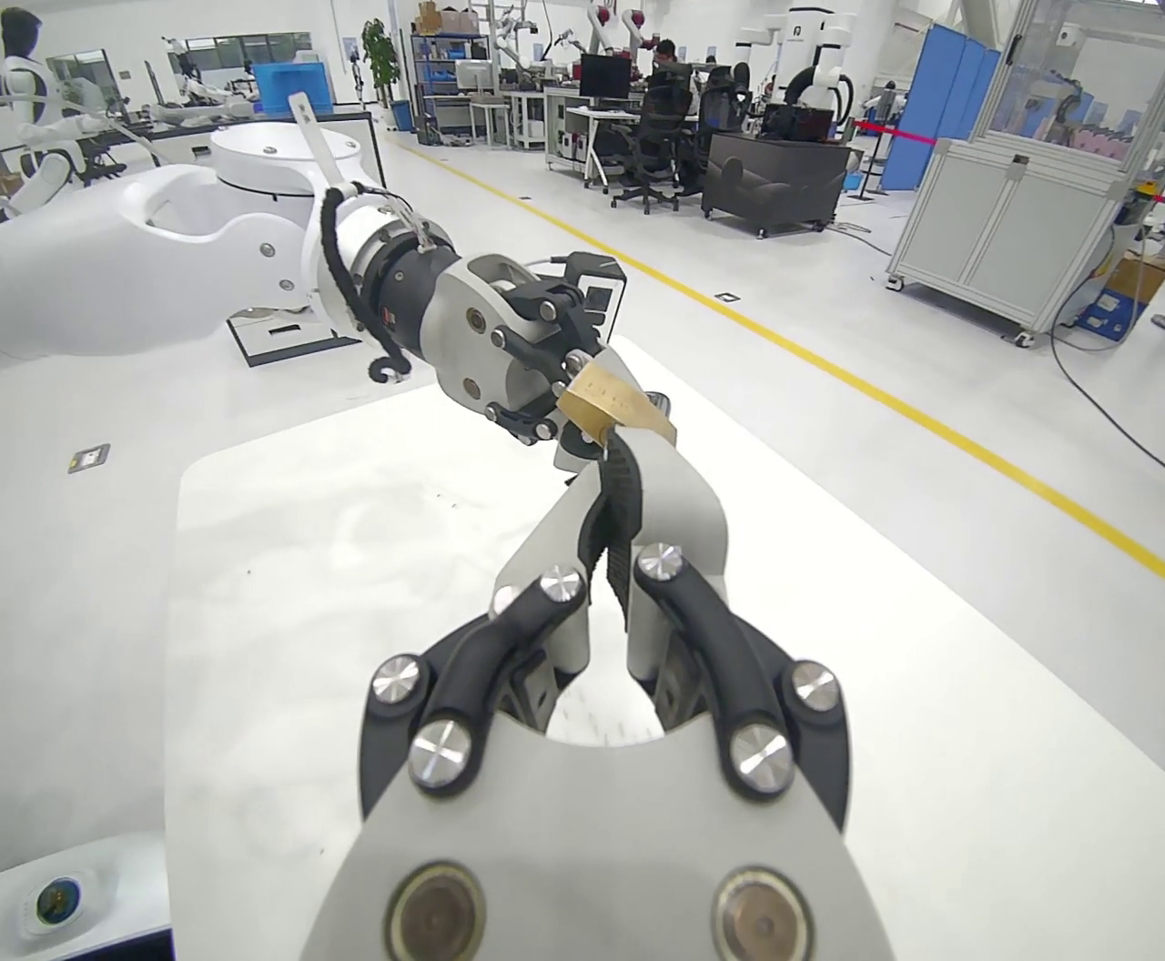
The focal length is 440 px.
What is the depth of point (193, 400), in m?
1.796
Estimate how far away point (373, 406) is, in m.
0.572
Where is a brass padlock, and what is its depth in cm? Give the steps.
Pixel: (616, 400)
Edge pixels: (598, 444), (641, 390)
Apparent size = √((641 − 598)² + (444 − 390)²) = 69 px
True size ≈ 3.0 cm
Depth = focal length × true size ÷ apparent size = 440 × 3.0 ÷ 69 = 19.1 cm
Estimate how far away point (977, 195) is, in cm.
208.5
